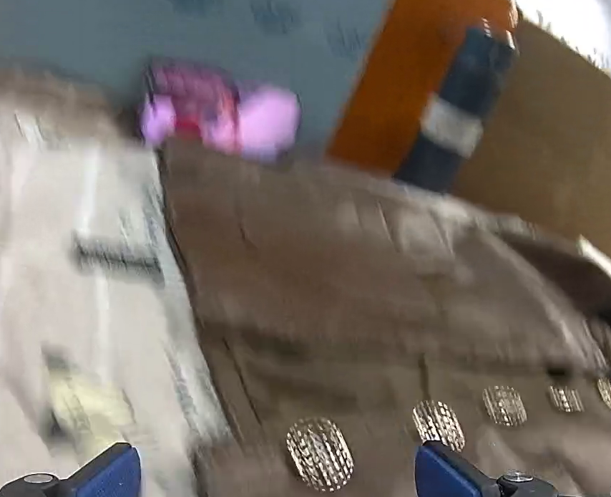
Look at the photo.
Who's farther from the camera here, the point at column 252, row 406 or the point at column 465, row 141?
point at column 465, row 141
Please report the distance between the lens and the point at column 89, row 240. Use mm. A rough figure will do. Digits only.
251
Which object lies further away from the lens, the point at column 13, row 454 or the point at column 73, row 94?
point at column 73, row 94
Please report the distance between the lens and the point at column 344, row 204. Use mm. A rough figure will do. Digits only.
388
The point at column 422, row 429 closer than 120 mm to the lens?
no
